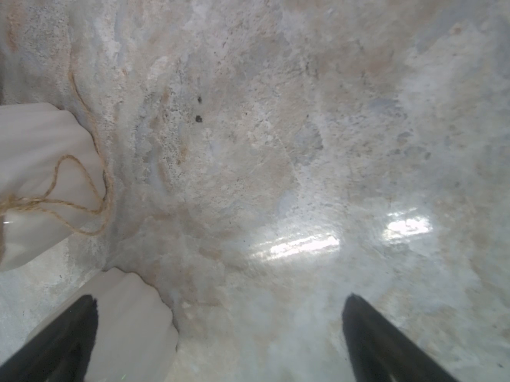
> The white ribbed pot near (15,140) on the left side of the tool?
Yes
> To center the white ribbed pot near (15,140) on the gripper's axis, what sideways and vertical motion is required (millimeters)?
123 mm to the left, 31 mm up
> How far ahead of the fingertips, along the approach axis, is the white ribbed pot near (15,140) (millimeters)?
~77 mm
